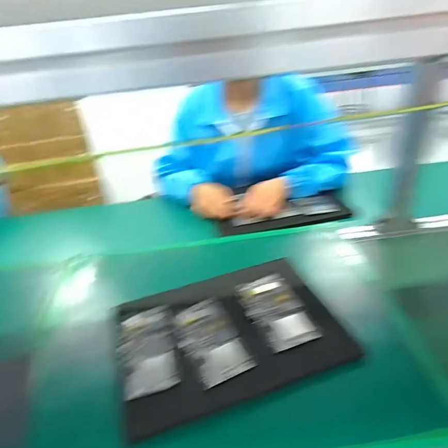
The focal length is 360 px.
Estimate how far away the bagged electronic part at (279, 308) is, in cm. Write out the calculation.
Edges: (255, 280), (298, 346)
True size ~ 13.3 cm
Apparent size = sqrt((298 - 255)**2 + (346 - 280)**2) = 79 px
Depth = focal length * true size / apparent size = 360 * 13.3 / 79 = 60.6 cm
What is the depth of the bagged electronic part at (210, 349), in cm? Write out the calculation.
Edges: (189, 305), (231, 379)
True size ~ 13.4 cm
Apparent size = sqrt((231 - 189)**2 + (379 - 305)**2) = 85 px
Depth = focal length * true size / apparent size = 360 * 13.4 / 85 = 56.8 cm
